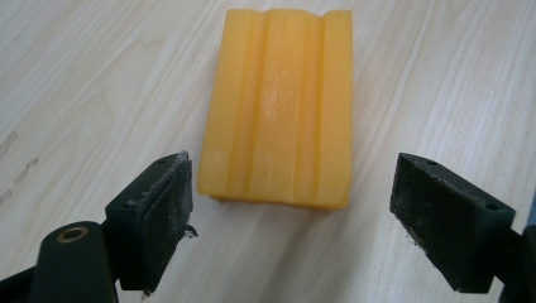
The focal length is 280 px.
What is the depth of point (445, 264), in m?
0.073
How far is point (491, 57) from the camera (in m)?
0.169
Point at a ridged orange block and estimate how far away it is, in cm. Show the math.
Position in the image: (276, 154)
Endpoints: (213, 98), (350, 111)
Span in the image = √((350 - 213)² + (111 - 98)²) = 138 px
Physical span ≈ 6.9 cm
Depth = focal length × physical span / span in the image = 280 × 6.9 / 138 = 14.0 cm
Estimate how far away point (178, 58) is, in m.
0.187
